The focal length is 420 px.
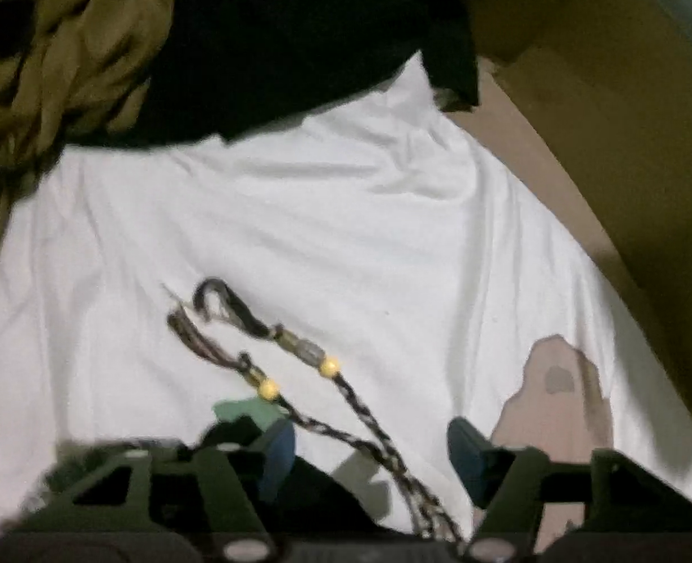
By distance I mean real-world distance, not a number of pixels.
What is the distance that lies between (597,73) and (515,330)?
0.967 feet

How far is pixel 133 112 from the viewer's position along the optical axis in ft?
0.692

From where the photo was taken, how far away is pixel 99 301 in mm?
195

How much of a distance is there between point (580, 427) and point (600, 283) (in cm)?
14.2

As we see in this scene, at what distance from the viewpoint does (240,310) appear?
217 millimetres

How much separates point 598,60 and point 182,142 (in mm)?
391

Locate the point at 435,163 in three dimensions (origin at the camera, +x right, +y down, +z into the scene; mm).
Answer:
(66, -89, 303)

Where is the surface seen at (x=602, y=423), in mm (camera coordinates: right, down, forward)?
(198, 106, 267)

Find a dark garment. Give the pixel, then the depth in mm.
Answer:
(272, 31), 209 mm

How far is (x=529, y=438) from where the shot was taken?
25.0 cm

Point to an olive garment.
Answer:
(34, 54)

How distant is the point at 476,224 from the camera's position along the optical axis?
297mm

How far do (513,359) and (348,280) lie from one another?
12.7 cm

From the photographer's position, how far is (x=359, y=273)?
0.251 meters

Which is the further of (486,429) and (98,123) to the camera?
(486,429)

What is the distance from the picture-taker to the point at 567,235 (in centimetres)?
33.8

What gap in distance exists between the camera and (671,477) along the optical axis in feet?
0.945

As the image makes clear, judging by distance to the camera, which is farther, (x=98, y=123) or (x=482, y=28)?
(x=482, y=28)

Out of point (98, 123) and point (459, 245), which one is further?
point (459, 245)
